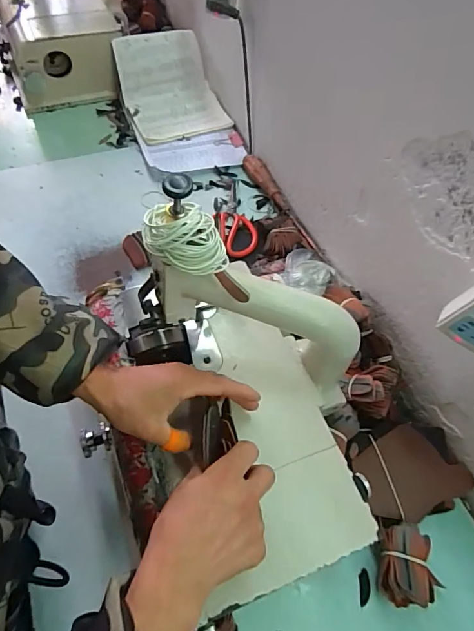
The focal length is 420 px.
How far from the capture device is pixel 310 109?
2.686 feet

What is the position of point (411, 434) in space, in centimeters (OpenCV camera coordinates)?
(22.8, 15.5, 58.9)

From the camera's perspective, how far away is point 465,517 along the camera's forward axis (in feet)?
1.92

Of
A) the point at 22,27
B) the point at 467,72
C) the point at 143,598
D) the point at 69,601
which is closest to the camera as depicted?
the point at 143,598

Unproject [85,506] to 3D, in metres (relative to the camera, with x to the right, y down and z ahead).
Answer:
(-0.193, 0.236, 0.525)

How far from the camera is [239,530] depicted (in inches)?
13.01

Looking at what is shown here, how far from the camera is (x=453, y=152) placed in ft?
1.43

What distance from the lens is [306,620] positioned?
50.6cm

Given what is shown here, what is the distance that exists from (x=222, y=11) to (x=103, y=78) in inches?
12.75

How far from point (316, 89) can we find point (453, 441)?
64.0 cm

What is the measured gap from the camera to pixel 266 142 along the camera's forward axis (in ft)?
2.99

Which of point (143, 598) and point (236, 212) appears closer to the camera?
point (143, 598)

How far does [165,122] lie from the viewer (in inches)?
34.04

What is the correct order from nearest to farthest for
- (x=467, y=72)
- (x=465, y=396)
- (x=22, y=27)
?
(x=465, y=396), (x=467, y=72), (x=22, y=27)

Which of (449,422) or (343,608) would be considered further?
(449,422)

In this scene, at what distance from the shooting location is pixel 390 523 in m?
0.55

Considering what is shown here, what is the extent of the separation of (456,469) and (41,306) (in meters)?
0.54

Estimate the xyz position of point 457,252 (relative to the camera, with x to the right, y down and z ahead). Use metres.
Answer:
(0.240, -0.073, 0.475)

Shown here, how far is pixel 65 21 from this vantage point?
2.577 ft

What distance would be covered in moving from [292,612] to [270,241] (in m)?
0.52

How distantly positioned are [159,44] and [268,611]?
103.3 cm

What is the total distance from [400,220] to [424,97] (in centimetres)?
38.5

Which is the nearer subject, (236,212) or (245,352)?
(245,352)
